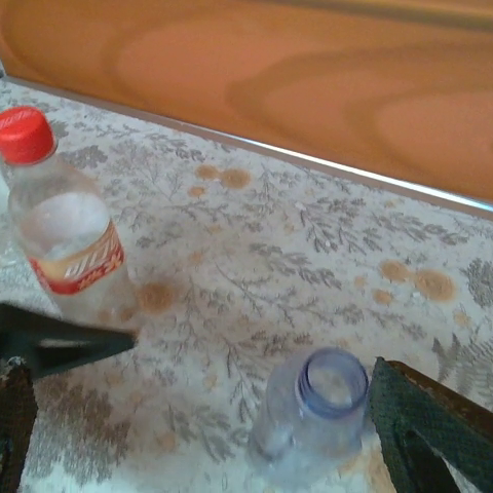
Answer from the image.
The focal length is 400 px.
If the photo is revealed on screen with an upward wipe, which of the labelled bottle at (308, 426) or the red cap at (21, 130) shows up first?
the labelled bottle

Suppose the picture is drawn on a screen starting at its top row. Which shows up first, the red cap at (21, 130) or the labelled bottle at (308, 426)?
the red cap

To swap the red cap at (21, 130) and the labelled bottle at (308, 426), which way should someone at the camera slide the red cap at (21, 130), right or left?
right

As the wrist camera sees it, which direction, right or left, brings the gripper toward contact with the labelled bottle at (308, 426)?
right

